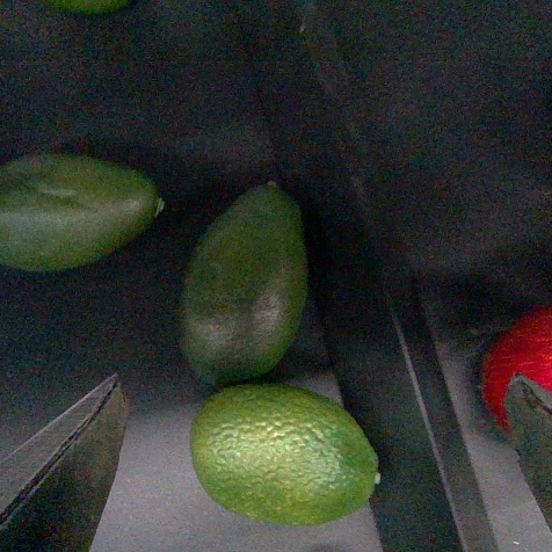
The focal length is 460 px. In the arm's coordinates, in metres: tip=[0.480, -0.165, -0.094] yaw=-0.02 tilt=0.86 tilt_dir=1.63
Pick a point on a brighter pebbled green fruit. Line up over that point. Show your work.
Brighter pebbled green fruit: at (285, 452)
Where the gripper would land: (305, 413)
Offset right in the picture: about -0.008 m
Offset up in the picture: about -0.015 m
Picture right, in the arm's axes = (cos(yaw), sin(yaw)) = (cos(-0.02), sin(-0.02)) = (1.000, -0.020)
Picture up, in the arm's axes = (-sin(yaw), cos(yaw)) = (0.020, 1.000)
Move = offset right * picture right + offset up * picture up = -0.008 * (1.000, -0.020) + (-0.015) * (0.020, 1.000) = (-0.008, -0.015) m
Goal = tip + move = (0.480, -0.165) + (-0.008, -0.015) = (0.472, -0.180) m
Distance to move = sqrt((-0.008)^2 + (-0.015)^2) = 0.017 m
Lined up to begin with (within 0.02 m)? 0.017 < 0.02, so yes
